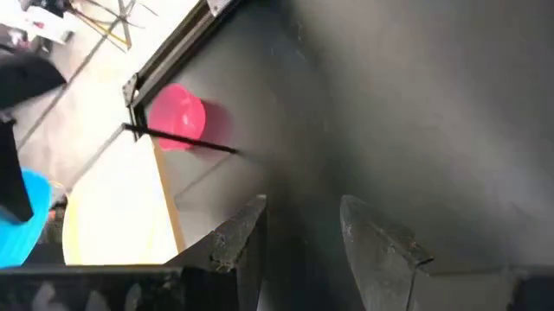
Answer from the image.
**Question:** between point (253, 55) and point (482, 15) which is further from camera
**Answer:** Point (253, 55)

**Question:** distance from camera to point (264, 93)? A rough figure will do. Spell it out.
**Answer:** Seventeen inches

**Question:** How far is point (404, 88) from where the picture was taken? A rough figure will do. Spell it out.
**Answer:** Thirteen inches

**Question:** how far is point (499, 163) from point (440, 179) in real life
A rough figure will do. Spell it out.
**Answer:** Two inches

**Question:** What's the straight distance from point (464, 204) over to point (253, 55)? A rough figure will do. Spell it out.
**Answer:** Fourteen inches

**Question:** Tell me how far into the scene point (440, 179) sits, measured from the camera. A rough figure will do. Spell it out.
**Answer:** Eleven inches

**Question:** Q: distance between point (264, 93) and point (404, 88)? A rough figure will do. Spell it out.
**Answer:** Eight inches

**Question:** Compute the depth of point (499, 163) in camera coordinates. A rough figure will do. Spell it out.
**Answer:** Ten inches

